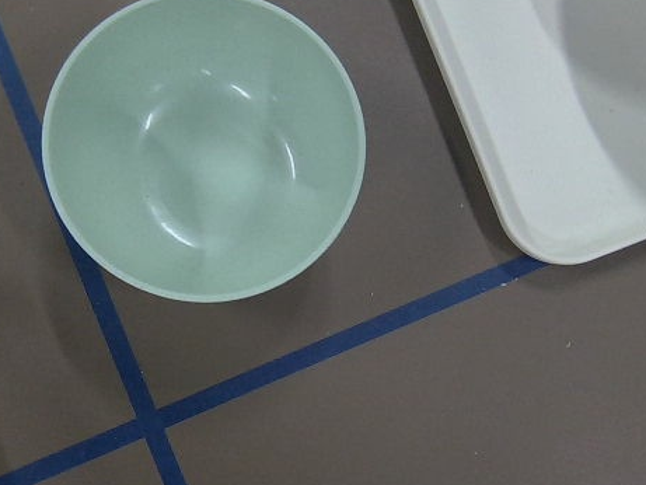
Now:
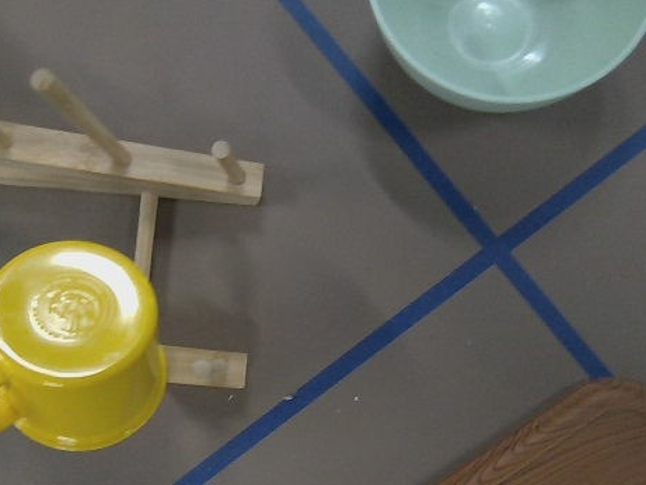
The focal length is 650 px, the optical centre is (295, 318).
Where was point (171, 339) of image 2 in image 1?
out of view
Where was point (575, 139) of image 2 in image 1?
[265, 328]
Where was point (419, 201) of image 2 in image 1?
[85, 349]
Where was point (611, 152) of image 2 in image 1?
[298, 351]
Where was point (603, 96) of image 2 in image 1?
[306, 290]
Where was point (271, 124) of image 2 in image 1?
out of view
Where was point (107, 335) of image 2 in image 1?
out of view
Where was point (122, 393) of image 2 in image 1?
out of view
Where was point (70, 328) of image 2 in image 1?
out of view
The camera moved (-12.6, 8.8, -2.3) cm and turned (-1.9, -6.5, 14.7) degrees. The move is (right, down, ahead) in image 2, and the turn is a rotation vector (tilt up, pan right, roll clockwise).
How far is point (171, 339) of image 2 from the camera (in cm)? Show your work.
Same point in image 1: out of view, so can't triangulate
Depth by eye ≈ 35.4 cm
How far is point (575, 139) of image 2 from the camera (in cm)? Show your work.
Same point in image 1: (265, 328)
Lens distortion: small
With the camera's turn undone = (265, 328) rotated by (1.9, 6.5, -14.7) degrees = (339, 305)
Disparity in x = 339 − 575 = -236 px
Pixels from centre = 339 − 295 = 44 px
Depth = (focal length × move right − pixels from centre × move ahead) / disparity = (650 × (-12.6) − 44 × (-2.3)) / (-236) = (-8190 − (-101.2)) / (-236) = -8088.8 / (-236) = 34.3 cm
